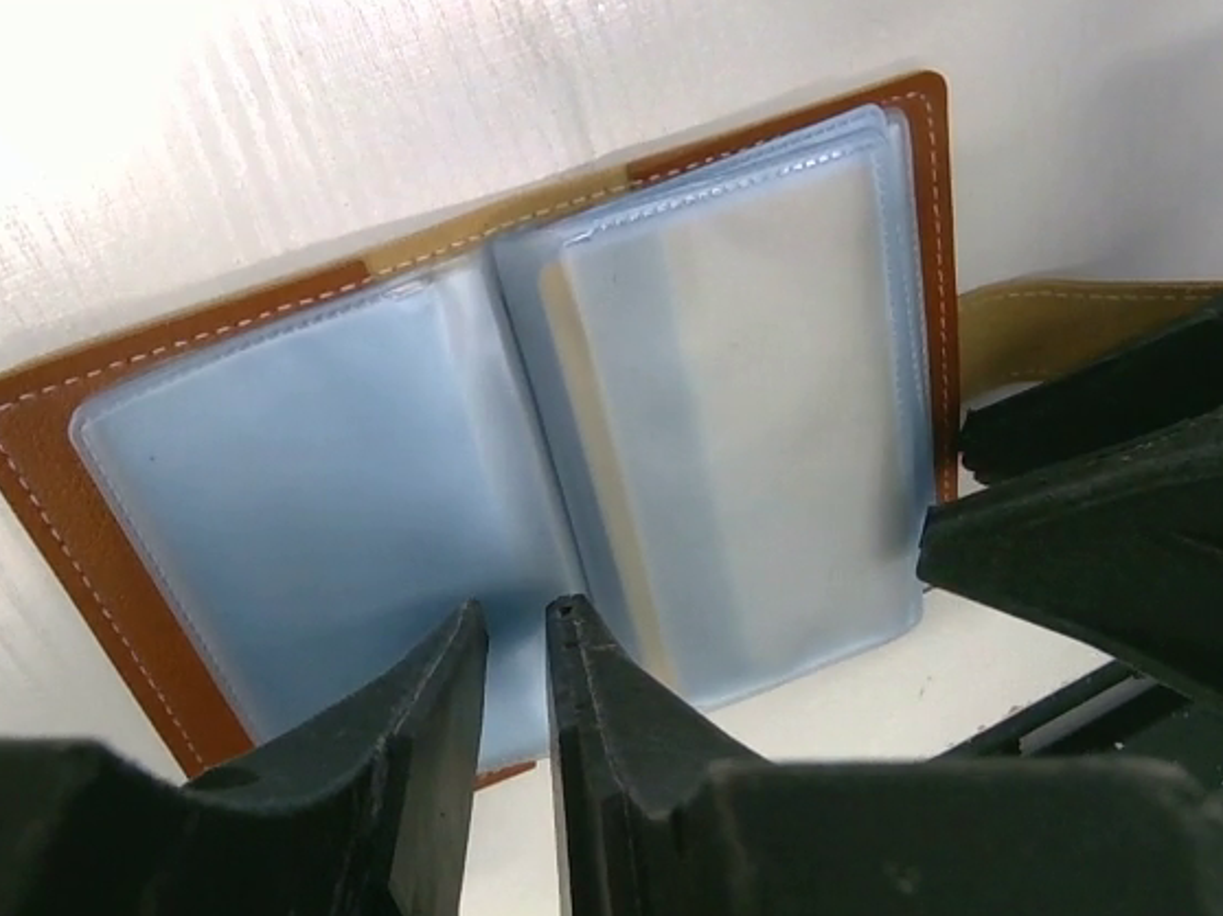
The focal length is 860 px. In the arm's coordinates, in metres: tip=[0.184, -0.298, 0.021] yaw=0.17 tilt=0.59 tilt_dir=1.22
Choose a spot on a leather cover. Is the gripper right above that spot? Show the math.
Leather cover: pixel (14, 417)
Where the gripper would land: (502, 607)
Offset right in the image ≈ -0.070 m
Offset up in the image ≈ 0.040 m
Image right, in the arm's axes = (cos(yaw), sin(yaw)) = (cos(0.17), sin(0.17)) = (0.986, 0.169)
Image up, in the arm's axes = (-sin(yaw), cos(yaw)) = (-0.169, 0.986)
Move = offset right × image right + offset up × image up = -0.070 × (0.986, 0.169) + 0.040 × (-0.169, 0.986) = (-0.076, 0.028) m
Goal = tip + move = (0.184, -0.298) + (-0.076, 0.028) = (0.108, -0.270) m
Length of the move = √((-0.076)² + 0.028²) = 0.081 m
Lined up (within 0.02 m)? 0.081 ≥ 0.02, so no
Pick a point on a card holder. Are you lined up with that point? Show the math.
Card holder: pixel (564, 391)
Where the gripper would land: (502, 607)
Offset right in the image ≈ 0.011 m
Offset up in the image ≈ 0.039 m
Image right, in the arm's axes = (cos(yaw), sin(yaw)) = (cos(0.17), sin(0.17)) = (0.986, 0.169)
Image up, in the arm's axes = (-sin(yaw), cos(yaw)) = (-0.169, 0.986)
Move = offset right × image right + offset up × image up = 0.011 × (0.986, 0.169) + 0.039 × (-0.169, 0.986) = (0.004, 0.040) m
Goal = tip + move = (0.184, -0.298) + (0.004, 0.040) = (0.188, -0.258) m
Length of the move = √(0.004² + 0.040²) = 0.040 m
Lined up (within 0.02 m)? 0.040 ≥ 0.02, so no
